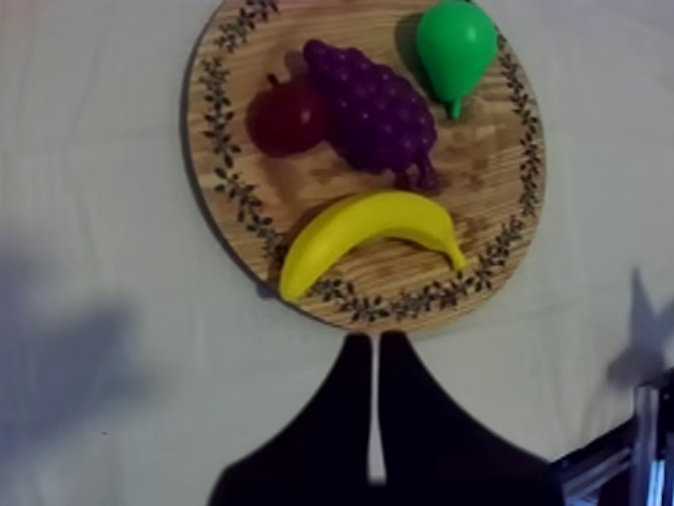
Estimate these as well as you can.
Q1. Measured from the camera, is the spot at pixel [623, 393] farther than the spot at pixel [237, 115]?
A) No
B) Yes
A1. B

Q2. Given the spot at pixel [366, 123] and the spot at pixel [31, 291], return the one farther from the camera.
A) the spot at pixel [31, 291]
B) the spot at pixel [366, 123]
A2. B

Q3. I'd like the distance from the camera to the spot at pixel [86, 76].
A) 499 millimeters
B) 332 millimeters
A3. B

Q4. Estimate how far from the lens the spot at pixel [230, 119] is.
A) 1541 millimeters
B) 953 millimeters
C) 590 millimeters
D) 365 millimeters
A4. D

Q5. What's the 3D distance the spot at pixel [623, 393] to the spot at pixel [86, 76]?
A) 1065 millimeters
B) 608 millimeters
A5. B

